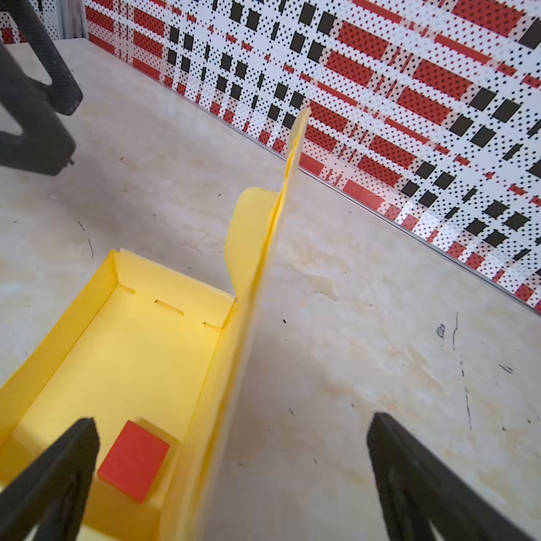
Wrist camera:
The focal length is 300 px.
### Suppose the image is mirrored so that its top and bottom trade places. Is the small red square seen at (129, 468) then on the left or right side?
left

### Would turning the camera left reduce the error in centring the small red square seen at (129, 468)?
yes

